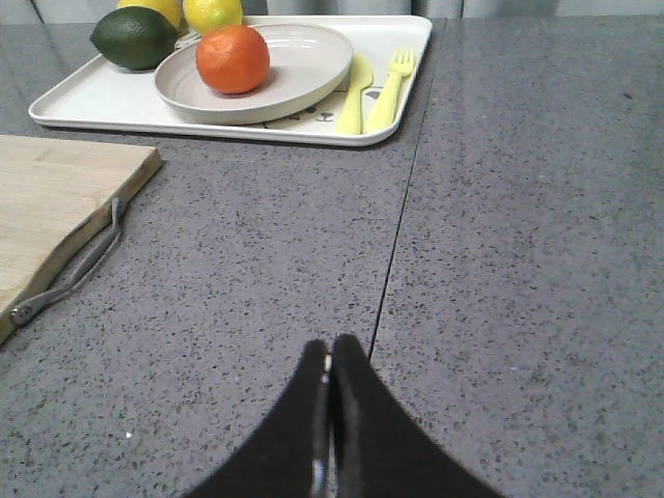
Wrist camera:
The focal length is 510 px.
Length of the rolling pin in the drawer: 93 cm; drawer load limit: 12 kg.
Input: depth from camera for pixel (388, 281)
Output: 316 mm
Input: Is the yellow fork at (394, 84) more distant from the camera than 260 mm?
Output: yes
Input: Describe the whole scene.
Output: A speckled grey countertop has a white tray at the back, holding a plate, yellow utensils and what look like fruits or vegetables. A wooden board is at the left edge with a thin grey object lying against it. Dark gripper parts show at the bottom of the view.
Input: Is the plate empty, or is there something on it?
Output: The plate isn't empty, as a round orange-red object is sitting on it.
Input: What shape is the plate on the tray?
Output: Round
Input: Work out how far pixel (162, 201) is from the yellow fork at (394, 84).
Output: 242 mm
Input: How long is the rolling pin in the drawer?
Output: The rolling pin in the drawer is 93 cm long.
